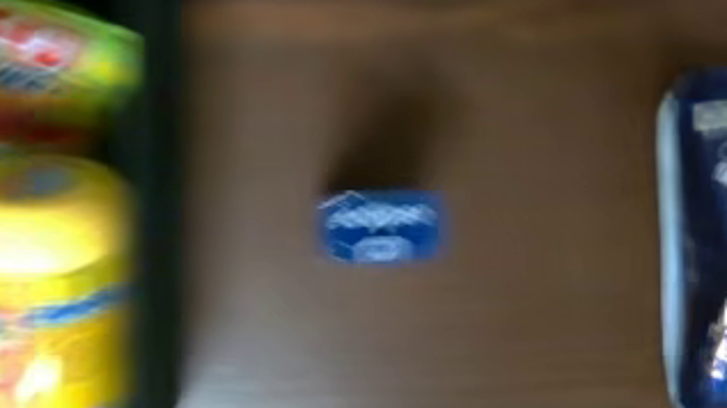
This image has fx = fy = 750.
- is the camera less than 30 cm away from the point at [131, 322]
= Yes
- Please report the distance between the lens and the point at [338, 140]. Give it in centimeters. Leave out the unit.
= 31.4
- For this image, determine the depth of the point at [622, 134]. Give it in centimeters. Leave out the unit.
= 32.3
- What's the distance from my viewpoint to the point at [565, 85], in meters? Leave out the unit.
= 0.320
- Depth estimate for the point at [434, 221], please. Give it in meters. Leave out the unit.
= 0.240
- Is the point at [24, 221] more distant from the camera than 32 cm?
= No
